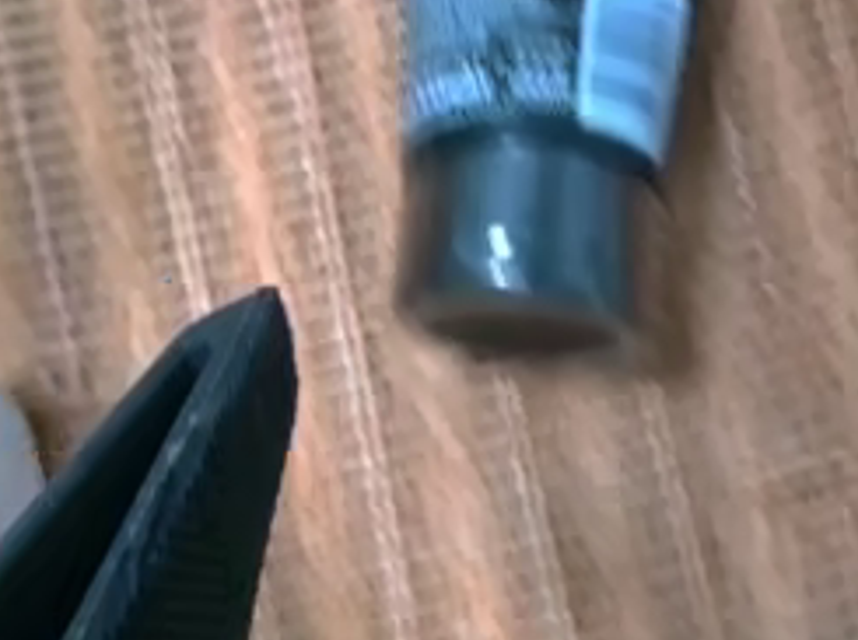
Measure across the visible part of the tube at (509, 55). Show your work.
Physical size ≈ 5.2 cm
Opposite edges: (404, 55), (688, 55)
Size in the image = 688 - 404 = 284 px
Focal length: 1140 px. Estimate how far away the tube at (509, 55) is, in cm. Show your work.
Distance from the camera = focal length · physical size / size in the image = 1140 · 5.2 / 284 = 20.9 cm
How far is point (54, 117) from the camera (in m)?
0.237
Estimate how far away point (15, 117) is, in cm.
23.7
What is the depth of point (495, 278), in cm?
19.2
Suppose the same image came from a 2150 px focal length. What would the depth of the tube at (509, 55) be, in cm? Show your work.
Distance from the camera = focal length · physical size / size in the image = 2150 · 5.2 / 284 = 39.4 cm
